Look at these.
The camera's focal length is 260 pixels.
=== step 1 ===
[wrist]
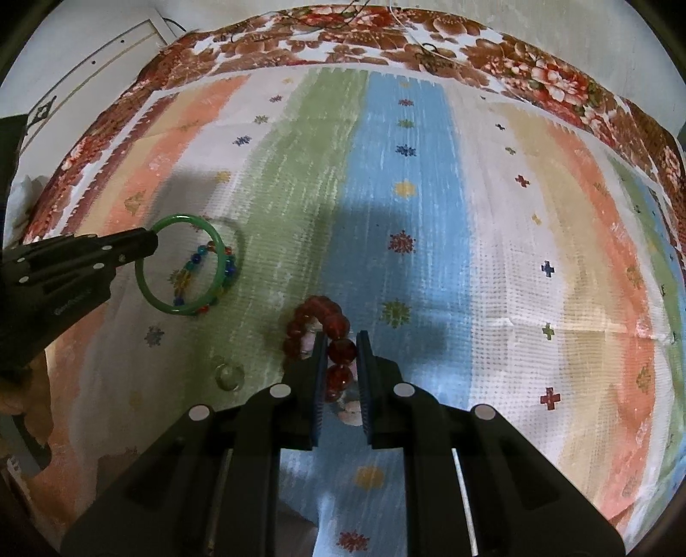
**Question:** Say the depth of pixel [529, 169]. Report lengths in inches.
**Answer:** roughly 10 inches

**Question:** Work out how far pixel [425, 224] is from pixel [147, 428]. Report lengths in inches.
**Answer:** roughly 12 inches

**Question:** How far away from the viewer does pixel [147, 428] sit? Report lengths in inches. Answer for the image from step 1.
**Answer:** roughly 6 inches

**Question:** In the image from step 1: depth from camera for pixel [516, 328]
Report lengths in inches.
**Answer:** roughly 7 inches

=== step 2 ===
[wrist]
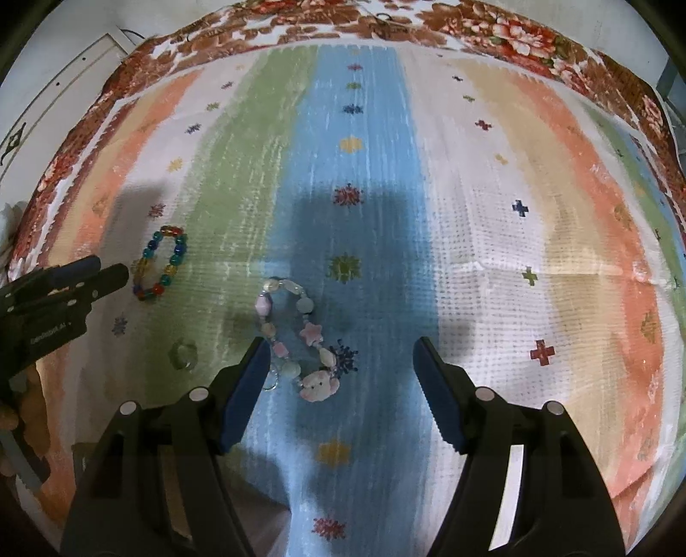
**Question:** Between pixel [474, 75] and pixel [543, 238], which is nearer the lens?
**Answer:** pixel [543, 238]

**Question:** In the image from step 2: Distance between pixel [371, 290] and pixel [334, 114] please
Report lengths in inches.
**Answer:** roughly 7 inches

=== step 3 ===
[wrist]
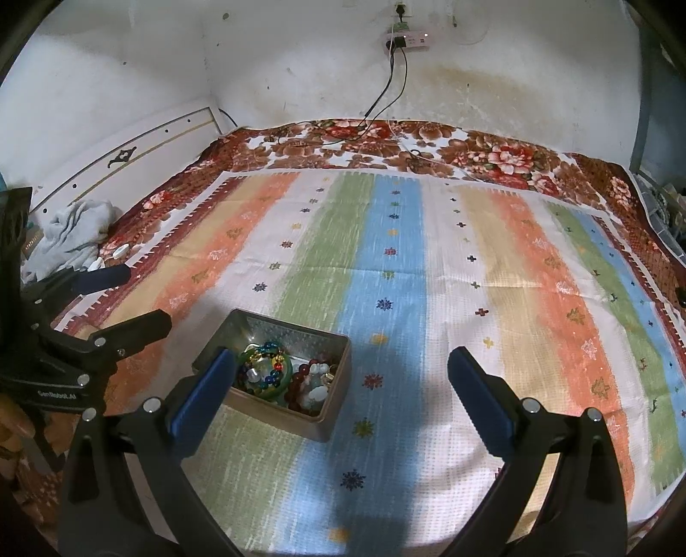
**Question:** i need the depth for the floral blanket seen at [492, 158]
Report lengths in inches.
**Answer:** roughly 29 inches

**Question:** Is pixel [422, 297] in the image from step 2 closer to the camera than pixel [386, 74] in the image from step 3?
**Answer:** yes

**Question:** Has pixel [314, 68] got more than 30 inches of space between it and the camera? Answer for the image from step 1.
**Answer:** no

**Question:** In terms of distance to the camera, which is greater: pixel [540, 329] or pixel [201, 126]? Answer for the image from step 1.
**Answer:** pixel [201, 126]

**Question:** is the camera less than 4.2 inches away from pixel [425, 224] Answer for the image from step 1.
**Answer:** no

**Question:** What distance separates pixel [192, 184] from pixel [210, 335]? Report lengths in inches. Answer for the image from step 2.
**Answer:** roughly 6 inches

